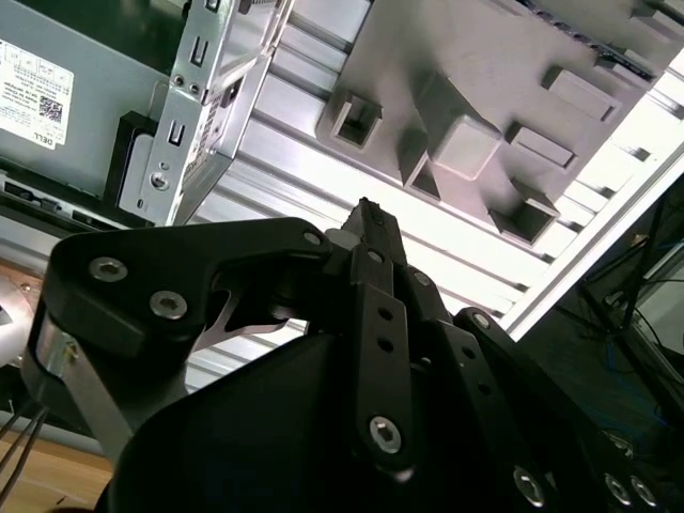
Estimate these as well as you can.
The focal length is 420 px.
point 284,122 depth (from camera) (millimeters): 355
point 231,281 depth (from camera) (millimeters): 97
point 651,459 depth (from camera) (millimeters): 1916
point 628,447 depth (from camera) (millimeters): 1827
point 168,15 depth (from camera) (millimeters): 304
